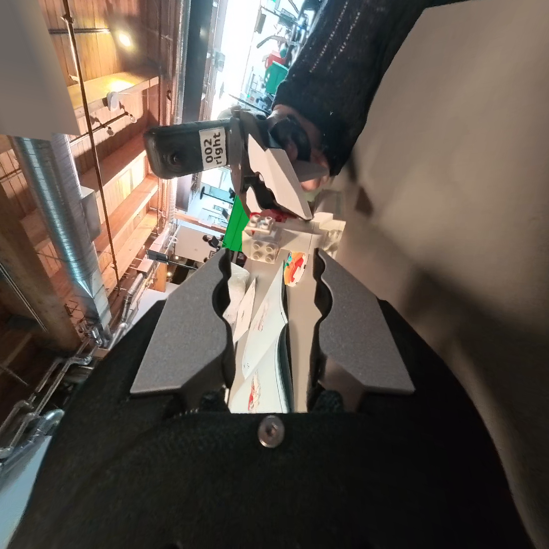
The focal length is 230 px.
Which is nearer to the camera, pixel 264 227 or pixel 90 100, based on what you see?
pixel 264 227

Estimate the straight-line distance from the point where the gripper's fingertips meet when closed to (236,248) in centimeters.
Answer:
52.6

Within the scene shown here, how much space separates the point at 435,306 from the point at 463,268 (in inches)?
0.77

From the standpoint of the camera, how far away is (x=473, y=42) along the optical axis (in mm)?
126

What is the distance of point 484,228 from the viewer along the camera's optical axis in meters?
0.094

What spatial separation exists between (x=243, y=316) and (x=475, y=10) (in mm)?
549

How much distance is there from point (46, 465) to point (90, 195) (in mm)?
3676

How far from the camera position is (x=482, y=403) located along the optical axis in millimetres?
79

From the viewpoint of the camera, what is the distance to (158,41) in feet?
14.674

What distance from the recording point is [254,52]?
4399mm

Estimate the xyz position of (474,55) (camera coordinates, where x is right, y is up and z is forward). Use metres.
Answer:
(0.106, 0.117, 0.123)

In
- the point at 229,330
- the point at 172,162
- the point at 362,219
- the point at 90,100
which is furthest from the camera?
the point at 90,100

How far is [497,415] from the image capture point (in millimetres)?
74

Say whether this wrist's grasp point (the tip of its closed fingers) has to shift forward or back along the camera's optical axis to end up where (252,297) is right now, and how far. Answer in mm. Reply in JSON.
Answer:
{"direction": "forward", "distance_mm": 377}

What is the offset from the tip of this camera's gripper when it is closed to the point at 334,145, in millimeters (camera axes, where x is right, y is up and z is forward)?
(64, 125, 98)

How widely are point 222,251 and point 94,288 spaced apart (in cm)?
451.0

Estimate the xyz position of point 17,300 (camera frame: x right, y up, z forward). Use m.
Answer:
(-3.395, -0.349, 3.040)

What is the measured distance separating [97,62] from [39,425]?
553.9cm

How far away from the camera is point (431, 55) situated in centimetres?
15.8

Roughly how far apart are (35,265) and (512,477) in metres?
3.899

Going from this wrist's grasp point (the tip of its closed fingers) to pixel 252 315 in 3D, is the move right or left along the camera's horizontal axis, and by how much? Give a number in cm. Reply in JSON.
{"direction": "left", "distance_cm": 4.7}

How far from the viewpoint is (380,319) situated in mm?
84

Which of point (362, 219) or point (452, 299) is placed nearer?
point (452, 299)

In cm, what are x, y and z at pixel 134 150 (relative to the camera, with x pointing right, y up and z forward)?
(-292.3, 259.4, 482.0)

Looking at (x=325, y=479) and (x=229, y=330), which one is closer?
(x=325, y=479)

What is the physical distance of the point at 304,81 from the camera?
238 millimetres

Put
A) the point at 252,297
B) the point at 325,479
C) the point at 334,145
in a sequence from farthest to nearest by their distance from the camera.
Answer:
the point at 252,297
the point at 334,145
the point at 325,479
